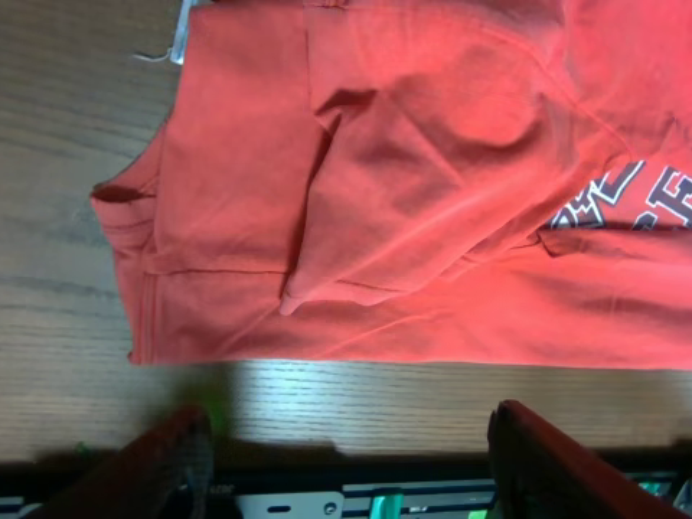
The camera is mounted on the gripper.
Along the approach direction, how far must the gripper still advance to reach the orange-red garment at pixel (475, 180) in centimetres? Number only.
19.0
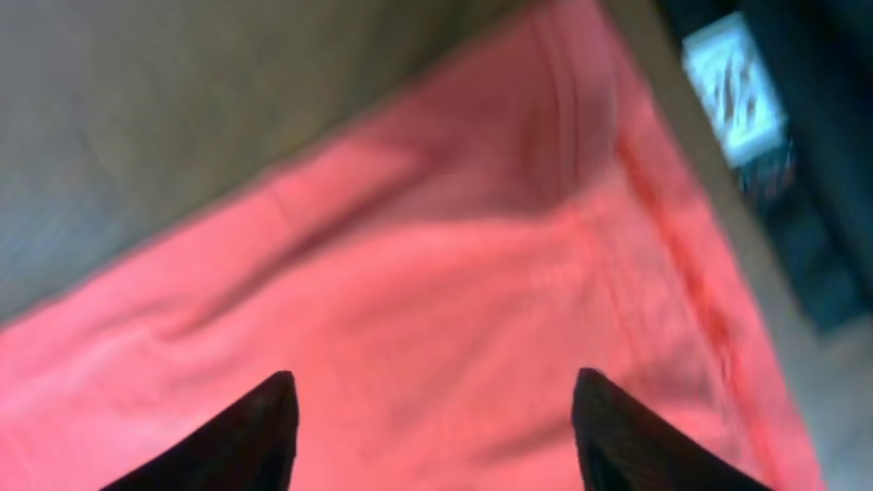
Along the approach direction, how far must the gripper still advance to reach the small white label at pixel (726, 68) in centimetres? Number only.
7.2
